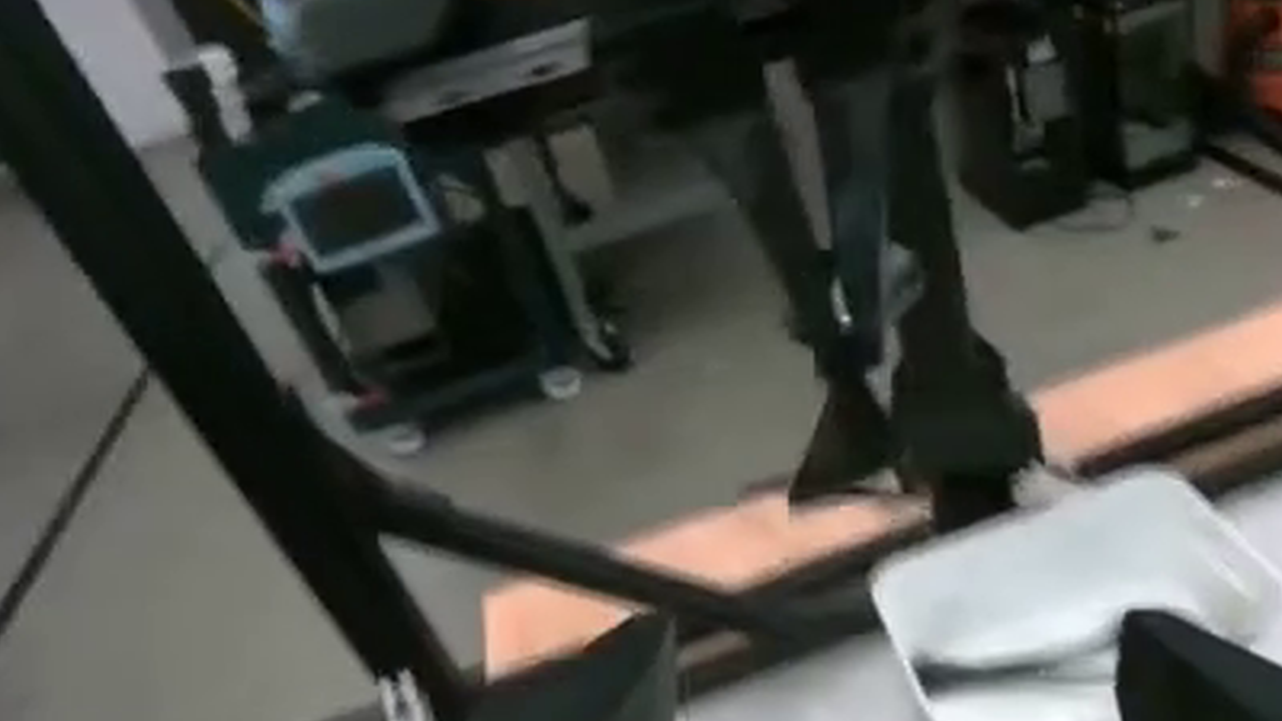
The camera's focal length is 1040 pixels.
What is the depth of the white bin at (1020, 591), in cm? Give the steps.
True size ≈ 20.8 cm
Edges: (917, 703), (1259, 557)
Size in the image = √((1259 - 917)² + (703 - 557)²) = 372 px
Distance from the camera = focal length × true size / size in the image = 1040 × 20.8 / 372 = 58.2 cm
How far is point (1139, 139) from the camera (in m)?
2.91
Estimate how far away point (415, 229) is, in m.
2.43
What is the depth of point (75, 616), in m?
2.53
